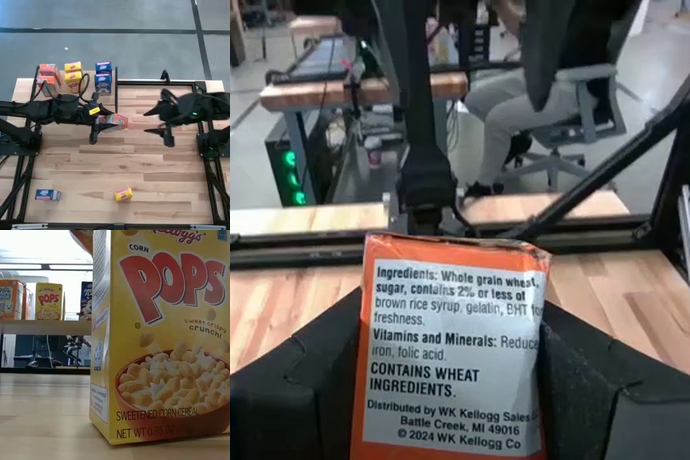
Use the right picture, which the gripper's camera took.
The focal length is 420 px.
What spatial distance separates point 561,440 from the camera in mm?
79

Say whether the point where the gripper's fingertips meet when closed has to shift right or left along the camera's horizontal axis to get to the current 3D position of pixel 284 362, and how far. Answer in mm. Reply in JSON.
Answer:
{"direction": "left", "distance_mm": 23}

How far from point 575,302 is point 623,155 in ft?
0.687

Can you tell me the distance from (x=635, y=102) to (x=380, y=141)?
227.3 cm

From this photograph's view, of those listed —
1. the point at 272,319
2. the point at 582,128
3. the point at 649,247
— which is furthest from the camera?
the point at 582,128

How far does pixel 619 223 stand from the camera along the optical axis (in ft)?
2.338

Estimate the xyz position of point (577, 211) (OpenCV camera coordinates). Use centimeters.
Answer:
(20.8, -3.3, 77.5)

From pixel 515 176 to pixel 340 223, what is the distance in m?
1.819

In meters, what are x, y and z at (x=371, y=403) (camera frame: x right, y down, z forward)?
(-0.017, 0.033, 0.078)

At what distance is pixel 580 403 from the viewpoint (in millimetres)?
72

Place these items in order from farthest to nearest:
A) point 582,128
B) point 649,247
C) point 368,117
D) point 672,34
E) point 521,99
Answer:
point 672,34
point 368,117
point 582,128
point 521,99
point 649,247

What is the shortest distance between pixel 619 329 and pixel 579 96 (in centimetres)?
178.4

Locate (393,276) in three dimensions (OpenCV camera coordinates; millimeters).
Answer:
(-13, 9, 81)

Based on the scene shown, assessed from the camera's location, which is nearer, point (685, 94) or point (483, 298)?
point (483, 298)

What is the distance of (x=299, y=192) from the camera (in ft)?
7.126

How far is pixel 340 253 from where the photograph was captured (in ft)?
2.128

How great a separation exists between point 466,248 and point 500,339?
19 mm

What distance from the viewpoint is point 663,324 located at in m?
0.557

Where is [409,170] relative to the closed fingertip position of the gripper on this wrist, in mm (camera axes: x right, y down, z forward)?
(-45, -77, 283)

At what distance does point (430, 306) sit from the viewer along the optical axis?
0.081m

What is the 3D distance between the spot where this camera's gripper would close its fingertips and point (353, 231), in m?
0.611

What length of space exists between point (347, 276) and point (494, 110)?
65.96 inches

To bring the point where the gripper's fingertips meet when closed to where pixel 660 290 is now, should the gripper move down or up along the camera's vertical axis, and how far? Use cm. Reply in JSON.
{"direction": "down", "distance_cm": 6.4}

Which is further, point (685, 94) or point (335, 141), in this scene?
point (335, 141)

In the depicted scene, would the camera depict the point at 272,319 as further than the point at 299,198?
No

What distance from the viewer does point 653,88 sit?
3.786 metres

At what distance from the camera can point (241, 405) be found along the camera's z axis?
37 mm
